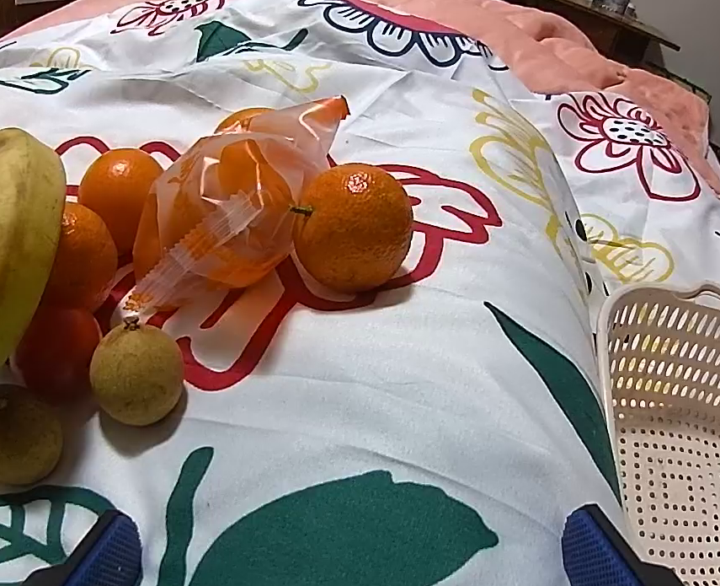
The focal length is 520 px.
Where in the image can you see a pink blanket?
(524, 29)

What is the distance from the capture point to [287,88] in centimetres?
28.4

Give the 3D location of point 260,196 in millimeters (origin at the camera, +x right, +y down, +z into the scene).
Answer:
(-27, -27, 138)

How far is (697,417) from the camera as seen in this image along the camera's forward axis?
0.263m

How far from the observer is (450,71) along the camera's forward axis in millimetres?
455

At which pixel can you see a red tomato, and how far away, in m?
(59, 348), 0.128 m

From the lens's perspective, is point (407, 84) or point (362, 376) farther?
point (407, 84)

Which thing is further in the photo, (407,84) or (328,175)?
(407,84)

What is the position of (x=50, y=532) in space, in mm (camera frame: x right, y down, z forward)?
(-78, 57, 103)

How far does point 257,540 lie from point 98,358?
0.216 ft

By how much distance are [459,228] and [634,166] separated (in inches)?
13.65

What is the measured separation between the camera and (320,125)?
178 mm

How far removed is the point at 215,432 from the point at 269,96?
0.214 metres

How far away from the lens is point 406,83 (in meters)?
0.315

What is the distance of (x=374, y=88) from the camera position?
0.303m

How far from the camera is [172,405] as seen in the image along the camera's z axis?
129 mm

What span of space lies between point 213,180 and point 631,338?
0.218 meters

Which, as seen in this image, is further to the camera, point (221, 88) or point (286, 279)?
point (221, 88)

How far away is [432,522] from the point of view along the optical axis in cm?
9.8
